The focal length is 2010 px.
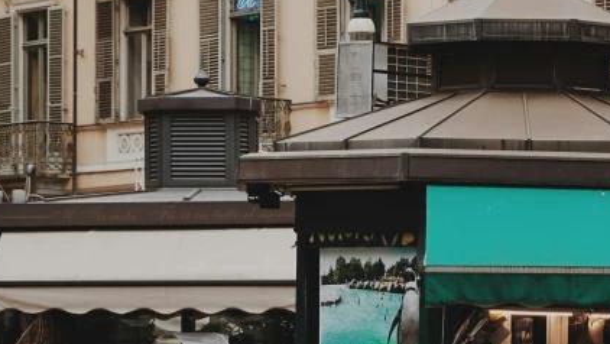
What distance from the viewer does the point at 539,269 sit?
1221cm

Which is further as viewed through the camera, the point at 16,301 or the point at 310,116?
the point at 310,116

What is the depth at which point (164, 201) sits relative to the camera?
1866cm

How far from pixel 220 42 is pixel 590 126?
840 inches

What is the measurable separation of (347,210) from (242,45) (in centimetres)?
2118

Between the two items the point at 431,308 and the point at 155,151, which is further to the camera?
the point at 155,151

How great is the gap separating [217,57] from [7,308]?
1703 cm

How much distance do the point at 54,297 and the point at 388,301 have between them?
204 inches

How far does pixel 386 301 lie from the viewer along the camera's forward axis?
13.3 m

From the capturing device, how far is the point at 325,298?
13653 mm

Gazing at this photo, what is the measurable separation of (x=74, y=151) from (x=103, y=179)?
96 centimetres

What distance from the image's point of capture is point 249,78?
3440 cm

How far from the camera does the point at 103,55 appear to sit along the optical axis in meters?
36.2

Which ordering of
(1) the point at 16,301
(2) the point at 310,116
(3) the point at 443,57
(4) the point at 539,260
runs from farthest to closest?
(2) the point at 310,116 → (1) the point at 16,301 → (3) the point at 443,57 → (4) the point at 539,260

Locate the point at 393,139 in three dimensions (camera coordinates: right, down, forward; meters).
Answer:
(0.58, -0.21, 13.21)

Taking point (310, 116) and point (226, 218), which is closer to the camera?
point (226, 218)

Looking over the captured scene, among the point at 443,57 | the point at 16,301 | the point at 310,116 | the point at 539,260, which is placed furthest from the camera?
the point at 310,116

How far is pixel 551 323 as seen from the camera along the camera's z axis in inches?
527

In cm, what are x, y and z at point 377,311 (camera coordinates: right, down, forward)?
(49, 93, 1337)

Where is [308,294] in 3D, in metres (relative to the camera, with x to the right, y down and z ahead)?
(0.02, 0.84, 13.84)

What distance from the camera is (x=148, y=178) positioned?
2068 centimetres

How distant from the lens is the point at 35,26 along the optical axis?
37.9 metres

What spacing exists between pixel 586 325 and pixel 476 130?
149cm
